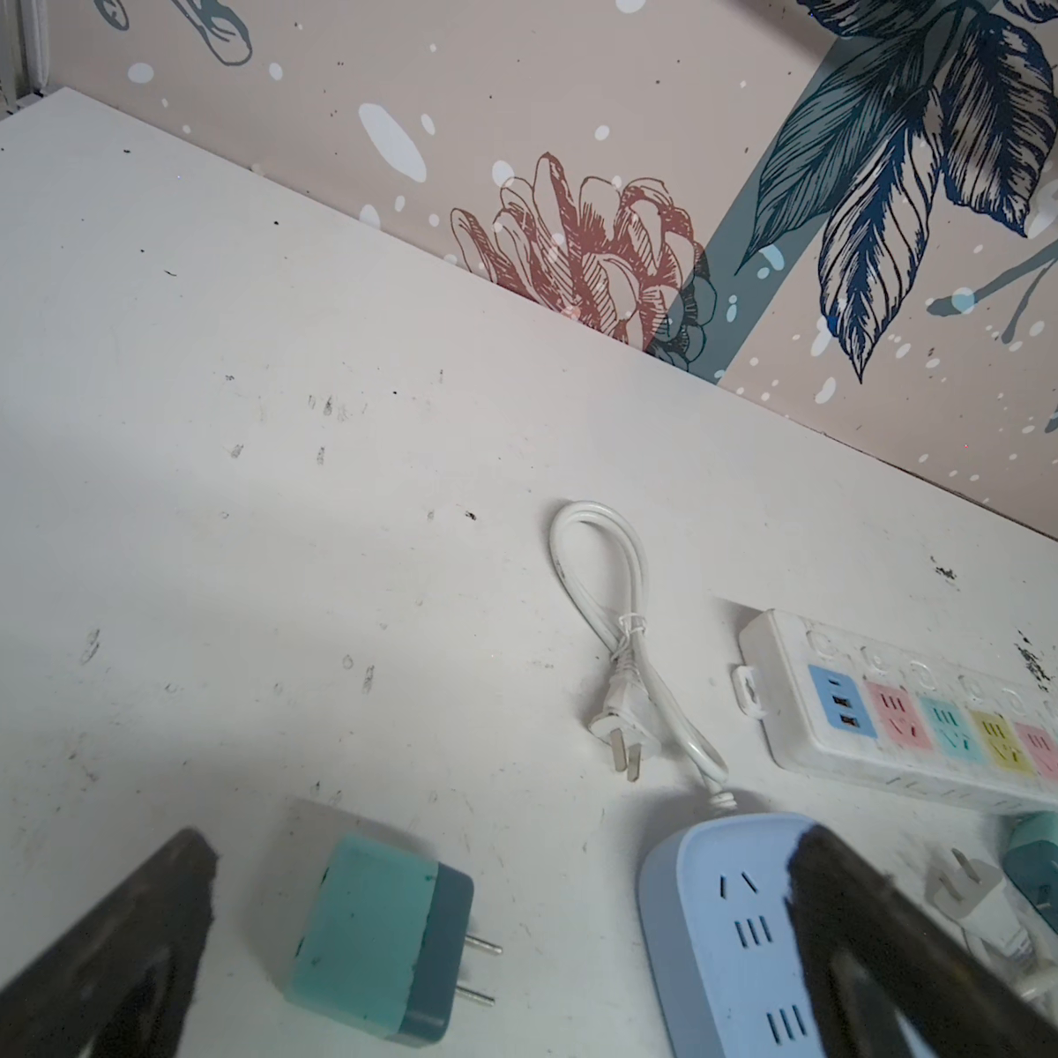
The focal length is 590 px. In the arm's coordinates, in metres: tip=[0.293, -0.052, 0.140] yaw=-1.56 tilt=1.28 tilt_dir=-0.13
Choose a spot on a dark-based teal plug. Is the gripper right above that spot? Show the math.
Dark-based teal plug: pixel (380, 944)
Spot straight below the gripper: (337, 982)
Offset right in the picture: about 0.010 m
Offset up in the picture: about 0.009 m
Picture right, in the arm's axes = (cos(yaw), sin(yaw)) = (cos(-1.56), sin(-1.56)) = (0.011, -1.000)
Picture up, in the arm's axes = (-sin(yaw), cos(yaw)) = (1.000, 0.011)
Move = offset right * picture right + offset up * picture up = 0.010 * (0.011, -1.000) + 0.009 * (1.000, 0.011) = (0.009, -0.010) m
Goal = tip + move = (0.293, -0.052) + (0.009, -0.010) = (0.302, -0.062) m
Length of the move = sqrt(0.009^2 + (-0.010)^2) = 0.013 m
Lined up (within 0.02 m)? 0.013 < 0.02, so yes
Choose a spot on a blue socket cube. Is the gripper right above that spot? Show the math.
Blue socket cube: pixel (719, 924)
Spot straight below the gripper: (337, 982)
Offset right in the picture: about 0.130 m
Offset up in the picture: about 0.022 m
Picture right, in the arm's axes = (cos(yaw), sin(yaw)) = (cos(-1.56), sin(-1.56)) = (0.011, -1.000)
Picture up, in the arm's axes = (-sin(yaw), cos(yaw)) = (1.000, 0.011)
Move = offset right * picture right + offset up * picture up = 0.130 * (0.011, -1.000) + 0.022 * (1.000, 0.011) = (0.023, -0.130) m
Goal = tip + move = (0.293, -0.052) + (0.023, -0.130) = (0.316, -0.182) m
Length of the move = sqrt(0.023^2 + (-0.130)^2) = 0.132 m
Lined up (within 0.02 m)? 0.132 >= 0.02, so no
